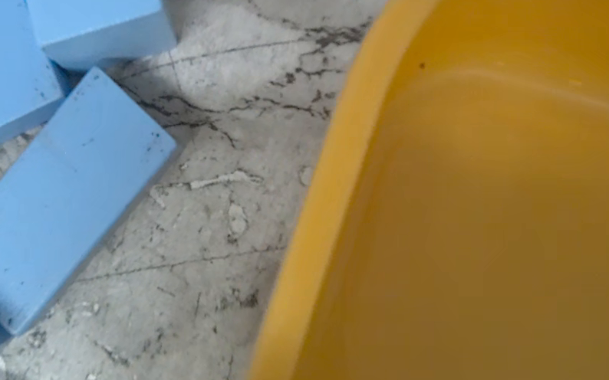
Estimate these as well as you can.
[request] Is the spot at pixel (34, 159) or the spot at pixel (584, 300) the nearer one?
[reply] the spot at pixel (34, 159)
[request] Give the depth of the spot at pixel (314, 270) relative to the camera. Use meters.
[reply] 0.072 m
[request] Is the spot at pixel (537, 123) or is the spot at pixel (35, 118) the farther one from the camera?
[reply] the spot at pixel (537, 123)
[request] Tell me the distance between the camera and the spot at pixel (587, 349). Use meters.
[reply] 0.147 m
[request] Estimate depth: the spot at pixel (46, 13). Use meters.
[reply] 0.106 m
